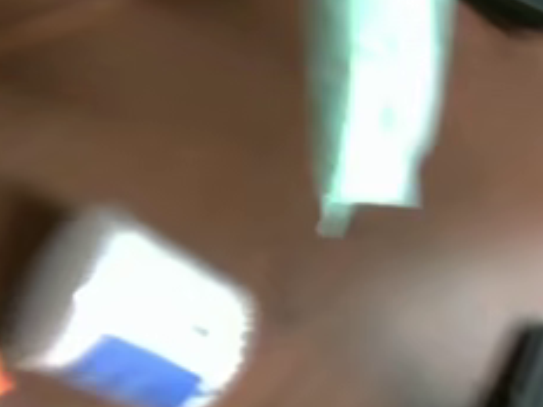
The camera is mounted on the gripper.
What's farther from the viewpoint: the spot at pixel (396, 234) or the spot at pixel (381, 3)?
spot at pixel (396, 234)

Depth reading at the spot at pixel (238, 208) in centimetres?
48.9

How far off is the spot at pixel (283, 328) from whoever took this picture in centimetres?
47.9

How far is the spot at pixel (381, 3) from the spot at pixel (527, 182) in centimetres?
57.4

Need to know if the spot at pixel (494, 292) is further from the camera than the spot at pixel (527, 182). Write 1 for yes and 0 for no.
0

